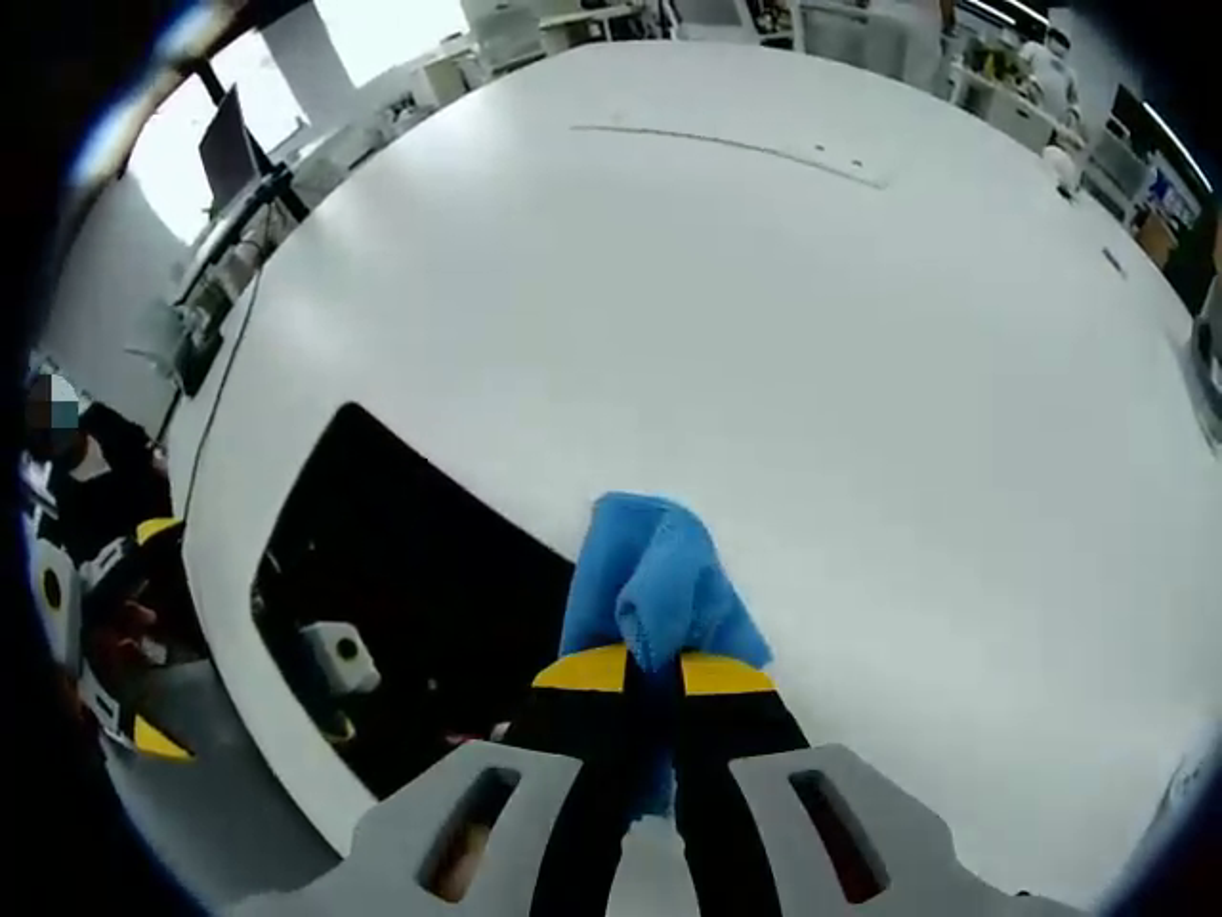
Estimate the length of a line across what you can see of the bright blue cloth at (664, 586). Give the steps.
Real span ≈ 5.2 cm
Endpoints: (575, 569), (742, 602)
Apparent span = √((742 − 575)² + (602 − 569)²) = 170 px
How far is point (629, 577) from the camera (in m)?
0.115
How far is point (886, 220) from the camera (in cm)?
19.2
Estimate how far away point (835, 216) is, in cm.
19.6
